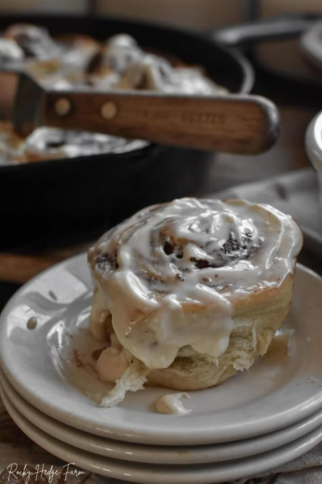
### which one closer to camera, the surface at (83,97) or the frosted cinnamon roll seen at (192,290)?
The frosted cinnamon roll seen at (192,290)

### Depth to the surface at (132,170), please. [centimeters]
Roughly 59.4 cm

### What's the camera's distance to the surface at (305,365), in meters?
Roughly 0.450 m

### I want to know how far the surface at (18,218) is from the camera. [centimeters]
Roughly 58.5 cm

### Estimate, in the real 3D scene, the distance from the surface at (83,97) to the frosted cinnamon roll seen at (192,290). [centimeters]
Roughly 20.8 cm

